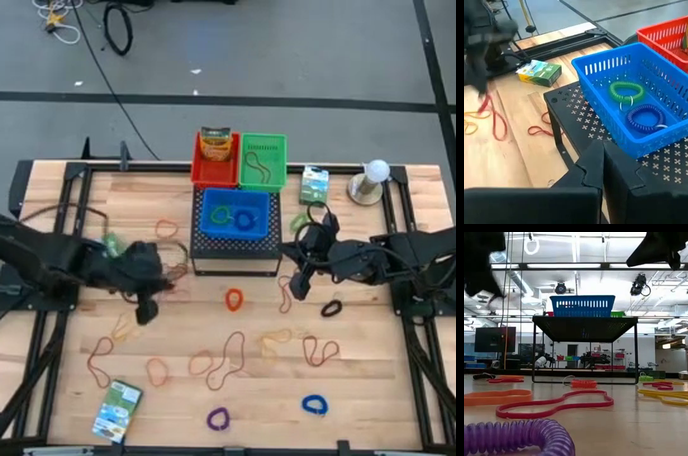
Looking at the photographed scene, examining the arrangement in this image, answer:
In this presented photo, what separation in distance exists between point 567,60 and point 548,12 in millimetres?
3095

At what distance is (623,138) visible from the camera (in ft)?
0.635

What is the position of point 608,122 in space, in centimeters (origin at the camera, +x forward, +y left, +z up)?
(22.2, -3.6, -1.1)

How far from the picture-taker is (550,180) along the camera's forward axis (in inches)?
14.10

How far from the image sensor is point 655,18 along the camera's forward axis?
2.934 m

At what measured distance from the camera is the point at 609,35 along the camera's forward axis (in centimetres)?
69.4

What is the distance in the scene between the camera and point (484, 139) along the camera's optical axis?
43.4 centimetres

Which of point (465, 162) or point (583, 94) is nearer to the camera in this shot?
point (583, 94)

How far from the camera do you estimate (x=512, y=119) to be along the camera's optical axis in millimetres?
469

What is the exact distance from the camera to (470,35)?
28.8 cm

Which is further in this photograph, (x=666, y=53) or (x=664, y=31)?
(x=664, y=31)

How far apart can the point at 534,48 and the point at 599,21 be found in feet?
8.547

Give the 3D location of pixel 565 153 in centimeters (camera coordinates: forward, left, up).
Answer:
(39.3, 2.0, -8.1)

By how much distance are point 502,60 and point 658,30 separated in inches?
17.23

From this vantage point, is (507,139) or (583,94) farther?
(507,139)

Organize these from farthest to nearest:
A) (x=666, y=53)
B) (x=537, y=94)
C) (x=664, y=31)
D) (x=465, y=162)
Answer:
1. (x=537, y=94)
2. (x=465, y=162)
3. (x=664, y=31)
4. (x=666, y=53)

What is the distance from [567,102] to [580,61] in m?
0.062

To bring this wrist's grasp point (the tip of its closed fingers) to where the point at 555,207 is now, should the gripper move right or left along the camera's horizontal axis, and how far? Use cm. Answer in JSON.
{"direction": "left", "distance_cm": 1.9}

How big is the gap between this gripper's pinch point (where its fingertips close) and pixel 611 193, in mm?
30

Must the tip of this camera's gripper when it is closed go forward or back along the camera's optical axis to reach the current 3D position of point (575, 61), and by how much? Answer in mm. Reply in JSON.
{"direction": "forward", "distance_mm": 155}

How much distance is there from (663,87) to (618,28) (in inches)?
108.93

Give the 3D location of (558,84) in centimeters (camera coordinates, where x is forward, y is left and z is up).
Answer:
(55.1, 4.6, 7.5)

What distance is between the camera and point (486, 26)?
0.998ft

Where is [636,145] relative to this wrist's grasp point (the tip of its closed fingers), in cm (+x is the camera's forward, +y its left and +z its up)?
(6.7, -3.8, -1.1)

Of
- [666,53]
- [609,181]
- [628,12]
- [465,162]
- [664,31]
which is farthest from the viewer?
[628,12]

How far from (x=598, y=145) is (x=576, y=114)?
0.181 metres

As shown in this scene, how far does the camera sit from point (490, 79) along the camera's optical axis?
0.588 m
